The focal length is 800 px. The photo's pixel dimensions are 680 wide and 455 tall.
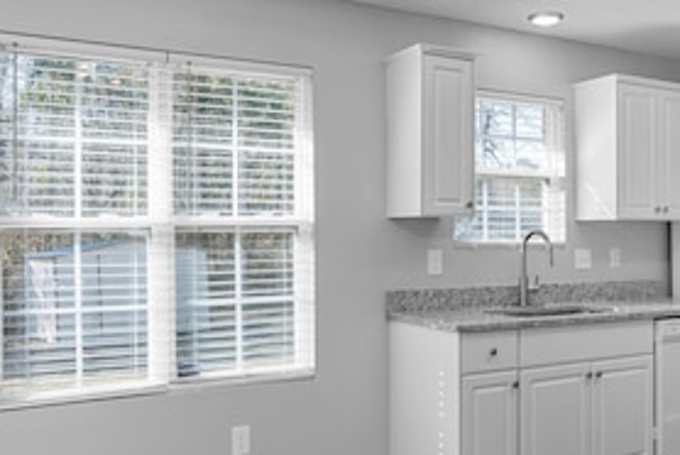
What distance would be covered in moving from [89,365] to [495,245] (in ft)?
7.19

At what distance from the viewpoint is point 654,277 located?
5.03 metres

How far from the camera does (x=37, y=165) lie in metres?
3.42

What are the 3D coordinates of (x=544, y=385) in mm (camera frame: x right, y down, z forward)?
(990, 758, 3764)

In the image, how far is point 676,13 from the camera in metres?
4.15

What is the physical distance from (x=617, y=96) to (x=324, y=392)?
235cm

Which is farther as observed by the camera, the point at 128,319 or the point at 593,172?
the point at 593,172

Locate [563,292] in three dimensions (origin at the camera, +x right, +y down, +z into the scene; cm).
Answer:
(135, 39, 466)

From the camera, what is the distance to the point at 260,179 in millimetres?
3853

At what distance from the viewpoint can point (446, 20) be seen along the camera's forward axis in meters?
4.36

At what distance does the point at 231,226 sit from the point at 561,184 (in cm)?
207

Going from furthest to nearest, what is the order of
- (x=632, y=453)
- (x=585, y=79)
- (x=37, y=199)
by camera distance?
(x=585, y=79)
(x=632, y=453)
(x=37, y=199)

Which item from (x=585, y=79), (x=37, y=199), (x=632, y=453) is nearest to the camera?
(x=37, y=199)

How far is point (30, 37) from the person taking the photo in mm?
3380

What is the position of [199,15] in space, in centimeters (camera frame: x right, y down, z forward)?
(-63, -97, 370)

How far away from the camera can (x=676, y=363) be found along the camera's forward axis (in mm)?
4179

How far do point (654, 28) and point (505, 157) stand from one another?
116cm

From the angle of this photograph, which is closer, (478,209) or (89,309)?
(89,309)

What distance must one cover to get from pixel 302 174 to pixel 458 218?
95cm

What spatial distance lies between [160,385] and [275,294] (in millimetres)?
667

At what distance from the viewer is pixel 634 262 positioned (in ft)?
16.2

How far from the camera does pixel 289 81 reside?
154 inches

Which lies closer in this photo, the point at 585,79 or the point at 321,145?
the point at 321,145
